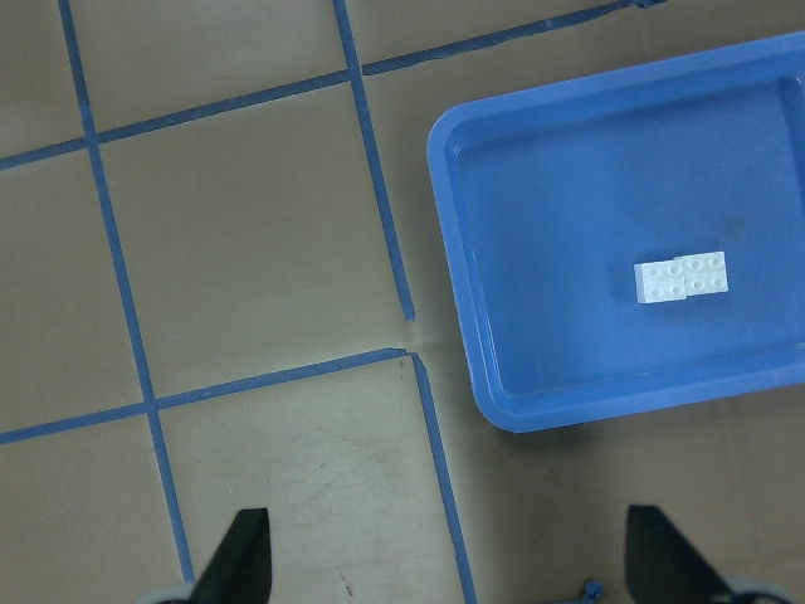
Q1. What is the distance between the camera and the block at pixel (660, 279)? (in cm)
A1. 46.3

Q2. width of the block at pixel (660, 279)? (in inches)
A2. 1.4

